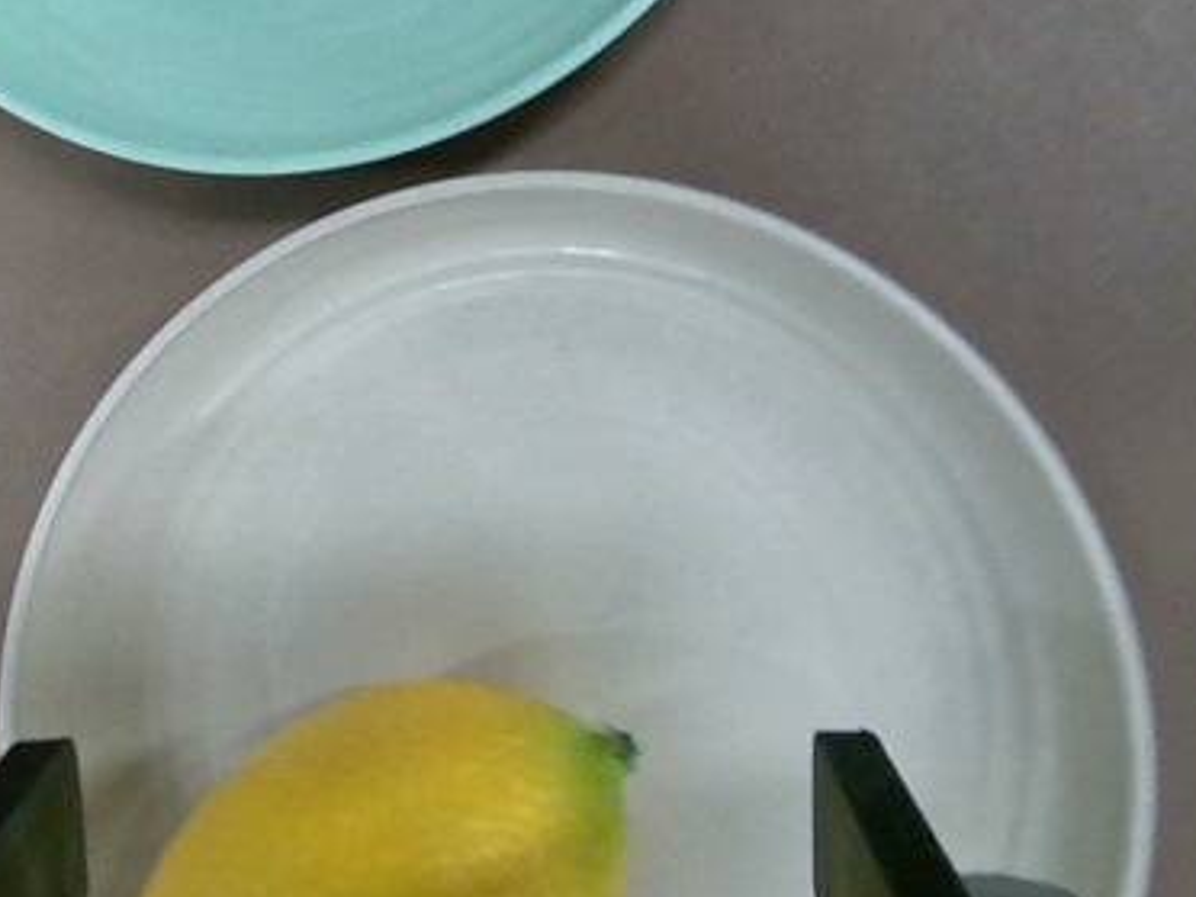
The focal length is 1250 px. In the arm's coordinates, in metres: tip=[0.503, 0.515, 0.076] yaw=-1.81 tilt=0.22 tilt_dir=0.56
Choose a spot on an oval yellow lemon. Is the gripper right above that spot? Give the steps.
Oval yellow lemon: pixel (390, 888)
Spot straight below the gripper: (499, 678)
Error right in the image ≈ -0.011 m
Error up in the image ≈ -0.023 m
Image right, in the arm's axes = (cos(yaw), sin(yaw)) = (cos(-1.81), sin(-1.81)) = (-0.237, -0.972)
Image up, in the arm's axes = (-sin(yaw), cos(yaw)) = (0.972, -0.237)
Move = error right × image right + error up × image up = -0.011 × (-0.237, -0.972) + (-0.023) × (0.972, -0.237) = (-0.020, 0.016) m
New position = tip + move = (0.503, 0.515) + (-0.020, 0.016) = (0.483, 0.531) m
Distance to move = √((-0.020)² + 0.016²) = 0.026 m
Lined up (within 0.02 m)? 0.026 ≥ 0.02, so no
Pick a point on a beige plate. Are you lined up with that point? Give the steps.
Beige plate: pixel (589, 425)
Spot straight below the gripper: (499, 678)
Error right in the image ≈ 0.012 m
Error up in the image ≈ 0.038 m
Image right, in the arm's axes = (cos(yaw), sin(yaw)) = (cos(-1.81), sin(-1.81)) = (-0.237, -0.972)
Image up, in the arm's axes = (-sin(yaw), cos(yaw)) = (0.972, -0.237)
Move = error right × image right + error up × image up = 0.012 × (-0.237, -0.972) + 0.038 × (0.972, -0.237) = (0.034, -0.021) m
New position = tip + move = (0.503, 0.515) + (0.034, -0.021) = (0.537, 0.494) m
Distance to move = √(0.034² + (-0.021)²) = 0.040 m
Lined up (within 0.02 m)? 0.040 ≥ 0.02, so no
